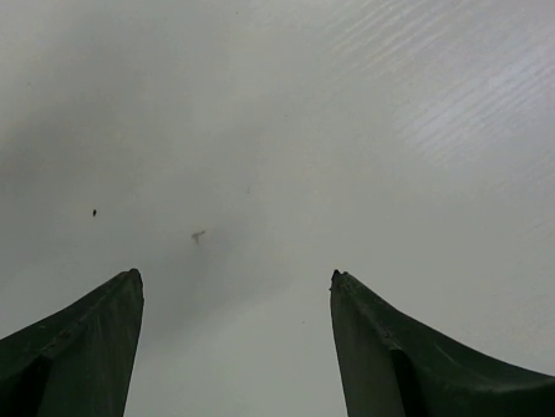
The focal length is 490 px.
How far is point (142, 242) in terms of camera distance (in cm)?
24.1

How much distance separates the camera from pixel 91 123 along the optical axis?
216 millimetres

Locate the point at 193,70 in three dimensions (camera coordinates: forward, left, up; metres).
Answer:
(0.211, 0.037, 0.060)

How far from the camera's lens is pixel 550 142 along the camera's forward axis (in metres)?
0.24

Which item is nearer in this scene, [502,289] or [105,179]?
[105,179]

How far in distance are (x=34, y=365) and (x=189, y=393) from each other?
222 mm

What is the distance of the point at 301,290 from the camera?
262mm

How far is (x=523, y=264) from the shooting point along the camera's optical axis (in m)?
0.27

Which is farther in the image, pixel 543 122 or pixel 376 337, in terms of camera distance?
pixel 543 122

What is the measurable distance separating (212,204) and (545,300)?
0.20 m

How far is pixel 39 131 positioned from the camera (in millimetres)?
215

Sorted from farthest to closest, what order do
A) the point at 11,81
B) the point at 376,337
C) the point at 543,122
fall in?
1. the point at 543,122
2. the point at 11,81
3. the point at 376,337

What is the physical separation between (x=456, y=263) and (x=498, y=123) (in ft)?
0.25

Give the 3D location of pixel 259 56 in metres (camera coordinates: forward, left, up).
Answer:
(0.212, 0.008, 0.065)

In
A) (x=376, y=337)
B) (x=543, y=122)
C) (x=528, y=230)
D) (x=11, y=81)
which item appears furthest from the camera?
(x=528, y=230)

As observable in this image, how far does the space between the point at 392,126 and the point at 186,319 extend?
146 millimetres

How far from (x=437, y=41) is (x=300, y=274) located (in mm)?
128

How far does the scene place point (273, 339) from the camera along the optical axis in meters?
0.27

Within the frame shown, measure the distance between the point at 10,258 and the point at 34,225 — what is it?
23 millimetres

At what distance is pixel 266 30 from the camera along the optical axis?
208 millimetres

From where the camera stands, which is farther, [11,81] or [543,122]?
[543,122]

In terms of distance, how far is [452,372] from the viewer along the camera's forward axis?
7.1 cm

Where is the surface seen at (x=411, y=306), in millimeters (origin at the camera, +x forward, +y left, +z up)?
(272, -74, -55)
